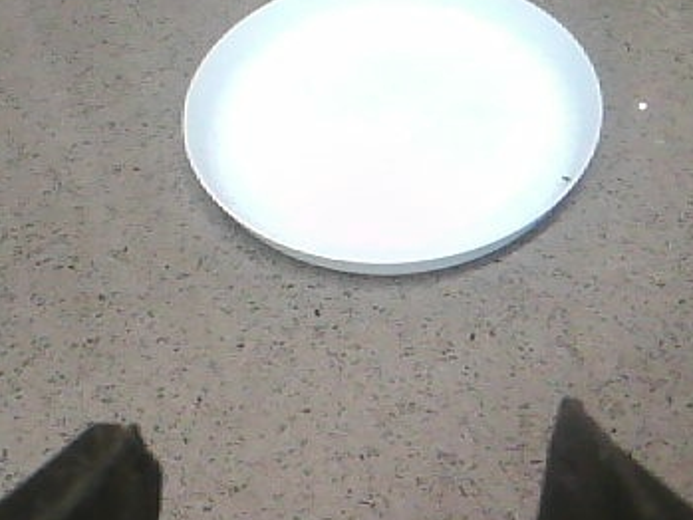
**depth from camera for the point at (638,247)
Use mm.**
About 394 mm

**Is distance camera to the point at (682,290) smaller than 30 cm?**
No

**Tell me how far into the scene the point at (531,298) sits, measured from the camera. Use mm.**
About 382 mm

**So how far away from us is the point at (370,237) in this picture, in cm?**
About 40.0 cm

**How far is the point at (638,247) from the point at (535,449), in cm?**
About 10.3 cm

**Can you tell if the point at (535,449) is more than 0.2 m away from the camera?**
Yes

